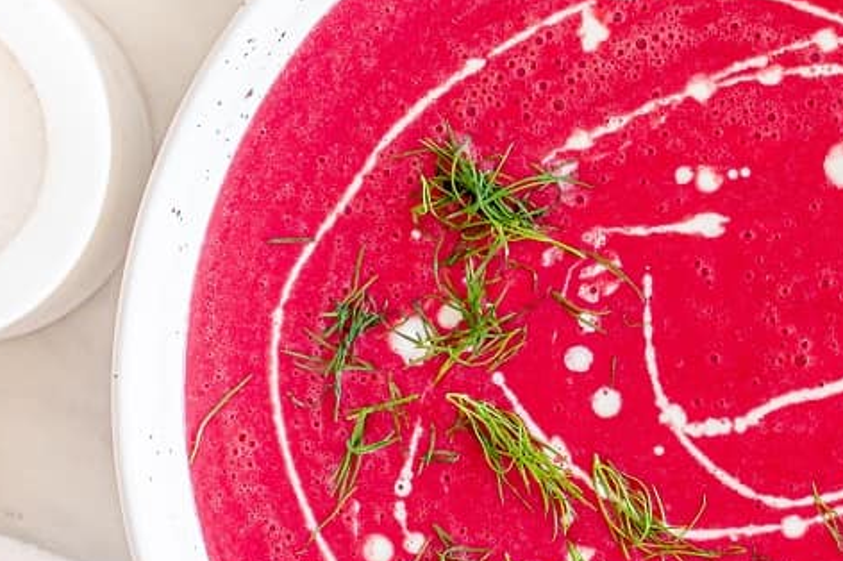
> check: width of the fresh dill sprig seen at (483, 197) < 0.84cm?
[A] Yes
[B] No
[B] No
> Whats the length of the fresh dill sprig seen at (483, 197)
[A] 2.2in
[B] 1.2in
[B] 1.2in
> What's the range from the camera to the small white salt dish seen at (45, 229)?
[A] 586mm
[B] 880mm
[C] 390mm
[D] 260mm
[C] 390mm
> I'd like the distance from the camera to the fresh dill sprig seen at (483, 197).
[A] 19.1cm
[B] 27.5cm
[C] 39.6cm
[C] 39.6cm
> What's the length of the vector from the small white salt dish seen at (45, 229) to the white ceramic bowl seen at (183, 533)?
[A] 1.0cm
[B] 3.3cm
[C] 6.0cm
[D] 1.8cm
[C] 6.0cm
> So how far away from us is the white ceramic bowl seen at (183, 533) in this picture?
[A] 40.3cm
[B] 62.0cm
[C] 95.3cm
[A] 40.3cm
